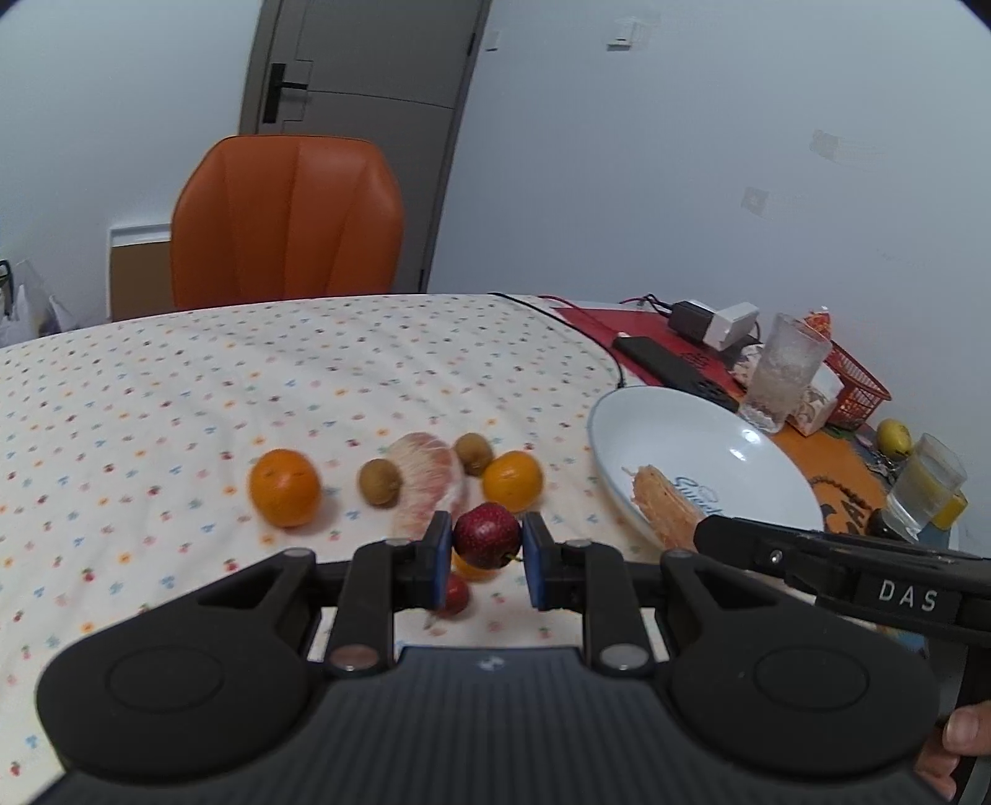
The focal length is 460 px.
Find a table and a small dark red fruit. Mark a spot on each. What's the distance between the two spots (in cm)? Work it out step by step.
Table: at (155, 384), depth ≈ 30.2 cm
Small dark red fruit: at (487, 534), depth ≈ 13.9 cm
Difference across the image ≈ 27.8 cm
Depth difference = 30.2 − 13.9 = 16.3 cm
Total distance = √(difference across the image² + depth difference²) = √(27.8² + 16.3²) = 32.2 cm
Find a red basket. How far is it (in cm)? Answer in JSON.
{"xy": [857, 384], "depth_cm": 48.8}
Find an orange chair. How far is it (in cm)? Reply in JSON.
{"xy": [287, 217], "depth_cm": 82.9}
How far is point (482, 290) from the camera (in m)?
1.675
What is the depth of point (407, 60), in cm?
138.2
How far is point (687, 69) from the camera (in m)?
0.781
